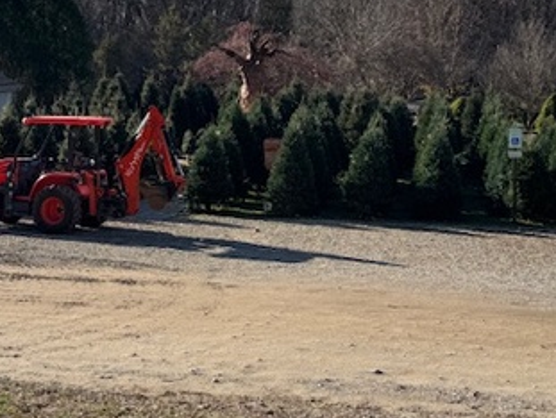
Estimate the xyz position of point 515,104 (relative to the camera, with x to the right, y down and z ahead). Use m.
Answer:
(10.19, -4.48, 46.56)

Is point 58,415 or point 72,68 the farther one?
point 72,68

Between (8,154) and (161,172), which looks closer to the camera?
(161,172)

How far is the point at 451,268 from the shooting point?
60.0ft

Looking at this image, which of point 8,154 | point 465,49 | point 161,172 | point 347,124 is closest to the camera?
point 161,172

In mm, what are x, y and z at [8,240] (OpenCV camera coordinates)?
(-4842, 558, 19543)

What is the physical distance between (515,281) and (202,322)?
20.6ft

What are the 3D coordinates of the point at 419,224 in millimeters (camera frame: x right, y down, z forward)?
(3038, 321, 23524)

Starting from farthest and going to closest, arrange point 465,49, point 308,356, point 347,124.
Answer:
point 465,49 > point 347,124 > point 308,356

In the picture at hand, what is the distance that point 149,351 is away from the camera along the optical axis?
11315 millimetres

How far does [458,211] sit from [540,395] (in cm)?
1450

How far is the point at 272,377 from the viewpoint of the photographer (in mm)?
10155

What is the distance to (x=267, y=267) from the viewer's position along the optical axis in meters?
17.8

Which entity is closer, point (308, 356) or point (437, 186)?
point (308, 356)

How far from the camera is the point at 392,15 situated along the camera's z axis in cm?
4781

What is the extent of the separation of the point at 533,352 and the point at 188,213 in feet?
43.8

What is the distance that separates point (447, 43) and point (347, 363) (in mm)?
40213

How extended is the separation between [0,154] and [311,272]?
1101 cm

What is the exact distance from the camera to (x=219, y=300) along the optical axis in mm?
14548

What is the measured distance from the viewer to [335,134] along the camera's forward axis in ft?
91.2

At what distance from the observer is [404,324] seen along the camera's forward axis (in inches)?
515

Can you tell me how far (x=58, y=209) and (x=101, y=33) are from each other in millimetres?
48772

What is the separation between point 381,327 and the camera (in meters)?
12.8
